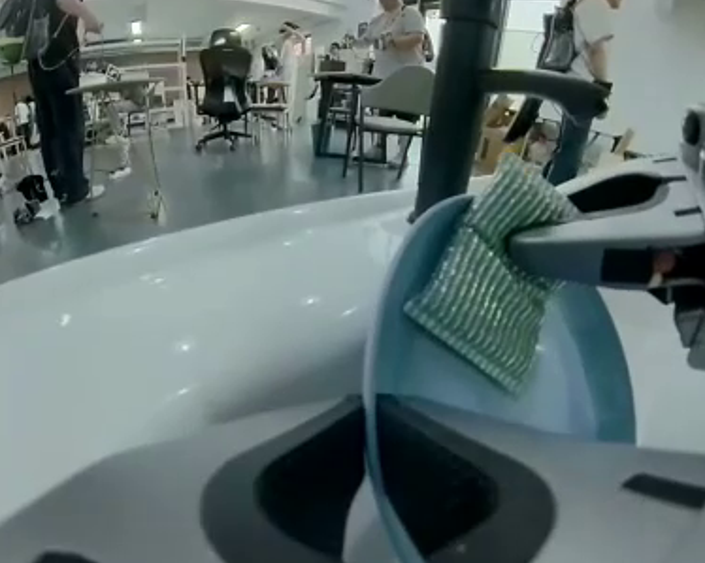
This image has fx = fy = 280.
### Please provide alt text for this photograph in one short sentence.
Robotic grippers hold a blue dish and a green scrubber over a glossy white basin.

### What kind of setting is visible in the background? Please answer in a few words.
An indoor room with people and furniture

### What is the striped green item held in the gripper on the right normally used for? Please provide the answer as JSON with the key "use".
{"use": "scrubbing and cleaning dishes"}

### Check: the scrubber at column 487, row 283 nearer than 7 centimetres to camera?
No.

